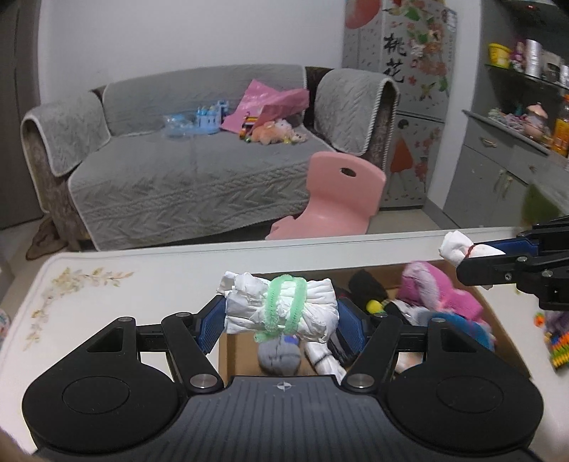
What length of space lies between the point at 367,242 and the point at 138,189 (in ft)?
2.816

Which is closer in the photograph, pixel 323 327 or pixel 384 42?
pixel 323 327

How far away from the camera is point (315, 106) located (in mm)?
1247

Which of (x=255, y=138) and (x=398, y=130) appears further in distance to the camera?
(x=398, y=130)

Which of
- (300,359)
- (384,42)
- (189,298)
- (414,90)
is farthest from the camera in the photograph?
(414,90)

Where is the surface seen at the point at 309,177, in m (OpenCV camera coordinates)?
(0.085, -0.222, 0.890)

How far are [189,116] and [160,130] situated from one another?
0.567 feet

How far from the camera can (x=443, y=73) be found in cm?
100.2

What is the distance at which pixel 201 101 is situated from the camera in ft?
3.992

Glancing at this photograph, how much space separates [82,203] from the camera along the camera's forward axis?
86.4cm

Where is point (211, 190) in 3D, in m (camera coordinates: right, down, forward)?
(-0.272, -0.196, 0.965)

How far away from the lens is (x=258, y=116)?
1.055 m

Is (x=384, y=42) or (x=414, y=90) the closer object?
(x=384, y=42)

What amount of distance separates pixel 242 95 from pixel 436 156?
3.718 feet

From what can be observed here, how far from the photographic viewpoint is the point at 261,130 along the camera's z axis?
1.068 meters

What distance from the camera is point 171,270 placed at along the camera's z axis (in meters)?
0.365

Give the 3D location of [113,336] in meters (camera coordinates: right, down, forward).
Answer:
(-0.063, 0.034, 0.079)

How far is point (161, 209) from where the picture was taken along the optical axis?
96.4 centimetres

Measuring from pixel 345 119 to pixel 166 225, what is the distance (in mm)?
829

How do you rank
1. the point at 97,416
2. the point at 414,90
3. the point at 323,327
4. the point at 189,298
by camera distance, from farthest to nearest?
1. the point at 414,90
2. the point at 189,298
3. the point at 323,327
4. the point at 97,416

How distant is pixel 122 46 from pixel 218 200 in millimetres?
1192

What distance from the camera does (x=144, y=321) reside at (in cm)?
29.1

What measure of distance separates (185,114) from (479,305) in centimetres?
144.4
